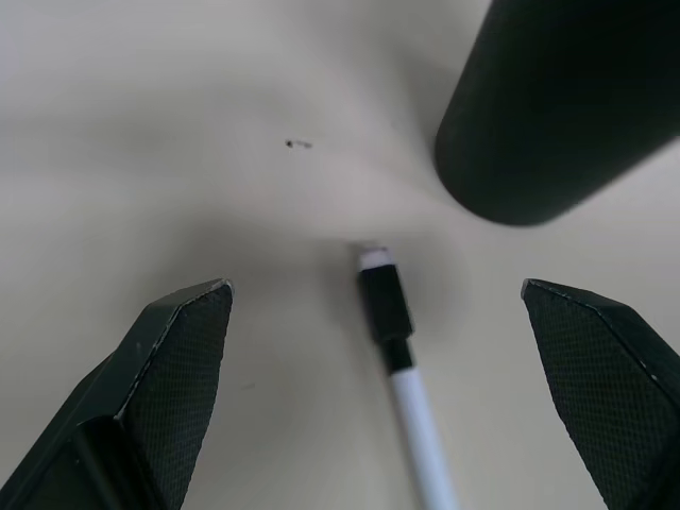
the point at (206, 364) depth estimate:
83 millimetres
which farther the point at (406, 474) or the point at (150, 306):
the point at (406, 474)
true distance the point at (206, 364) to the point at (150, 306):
17 millimetres
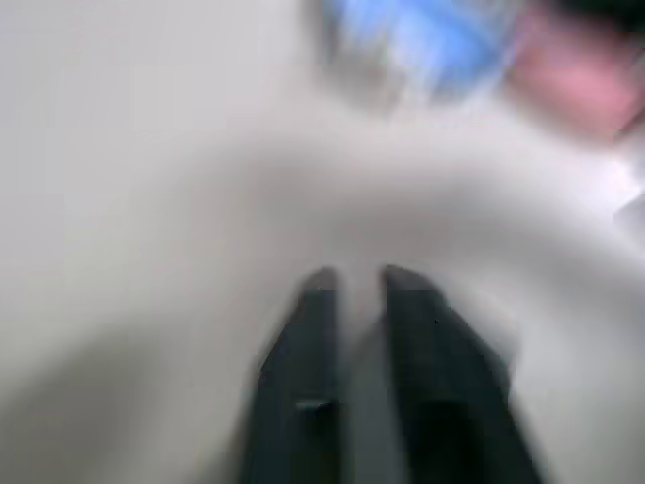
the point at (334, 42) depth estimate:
301 millimetres
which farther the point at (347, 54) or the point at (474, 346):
the point at (347, 54)
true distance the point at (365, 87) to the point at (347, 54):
37 millimetres
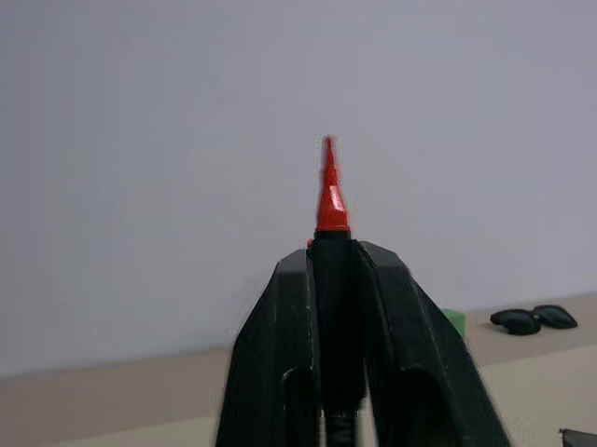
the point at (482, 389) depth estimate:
57 millimetres
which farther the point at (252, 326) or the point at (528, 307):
the point at (528, 307)
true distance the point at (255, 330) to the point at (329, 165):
56 millimetres
